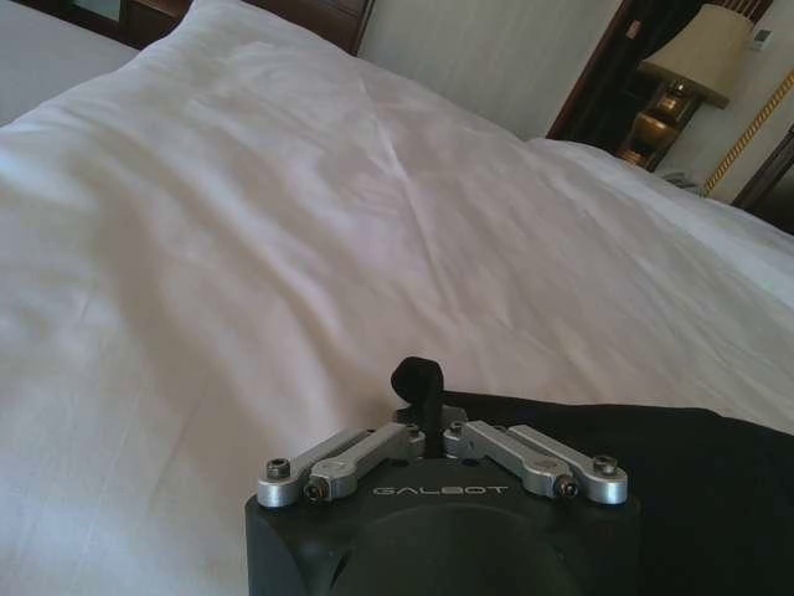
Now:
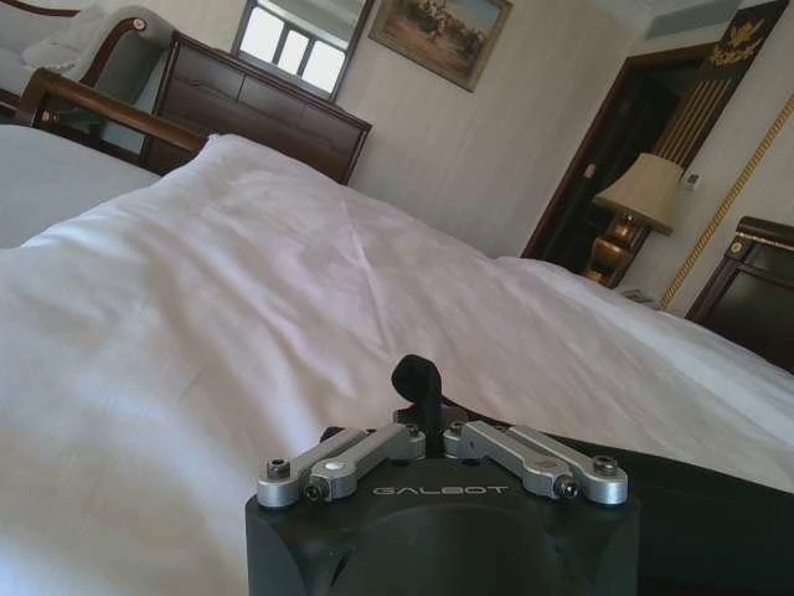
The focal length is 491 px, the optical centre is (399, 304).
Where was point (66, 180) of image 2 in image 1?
[22, 60]
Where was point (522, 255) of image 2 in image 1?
[550, 133]
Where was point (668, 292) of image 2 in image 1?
[714, 174]
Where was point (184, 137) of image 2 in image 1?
[164, 1]
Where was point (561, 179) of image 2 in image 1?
[599, 41]
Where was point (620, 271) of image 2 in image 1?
[662, 150]
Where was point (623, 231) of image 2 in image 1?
[670, 104]
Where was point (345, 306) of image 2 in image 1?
[385, 241]
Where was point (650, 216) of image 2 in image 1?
[705, 85]
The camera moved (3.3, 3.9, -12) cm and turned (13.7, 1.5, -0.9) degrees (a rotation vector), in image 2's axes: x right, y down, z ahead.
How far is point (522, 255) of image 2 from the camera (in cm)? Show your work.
In image 1: (550, 133)
Lens distortion: small
With the camera's turn undone = (550, 133) rotated by (-13.7, -1.5, 0.9) degrees = (530, 260)
Shift in x = 530 - 522 = 8 px, too small to triangulate
Depth by eye ≈ 388.9 cm
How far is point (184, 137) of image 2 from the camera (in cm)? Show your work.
In image 1: (164, 1)
Lens distortion: small
With the camera's turn undone = (164, 1) rotated by (-13.7, -1.5, 0.9) degrees = (178, 139)
Shift in x = 178 - 184 = -6 px, too small to triangulate
Depth by eye ≈ 143.5 cm
